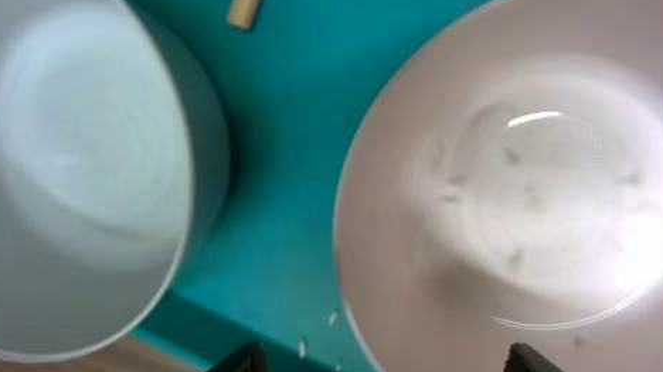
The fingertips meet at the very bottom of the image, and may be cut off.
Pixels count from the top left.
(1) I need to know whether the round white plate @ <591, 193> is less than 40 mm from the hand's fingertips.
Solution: No.
